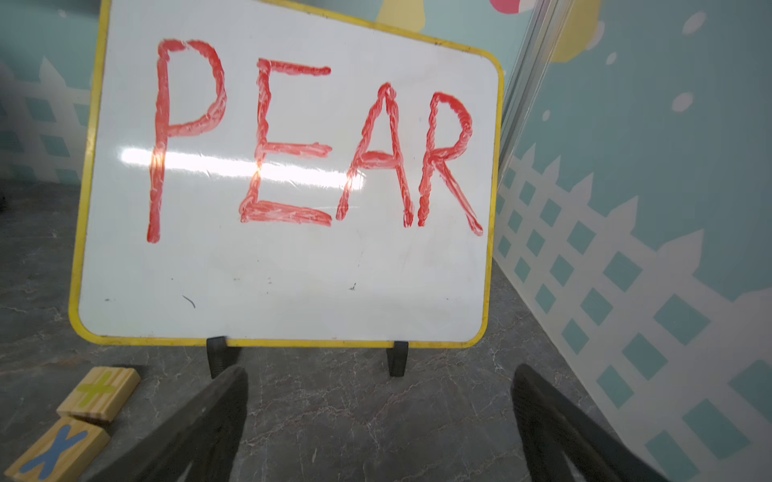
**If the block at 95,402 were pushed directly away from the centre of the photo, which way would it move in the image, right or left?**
left

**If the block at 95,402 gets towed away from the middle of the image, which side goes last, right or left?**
right

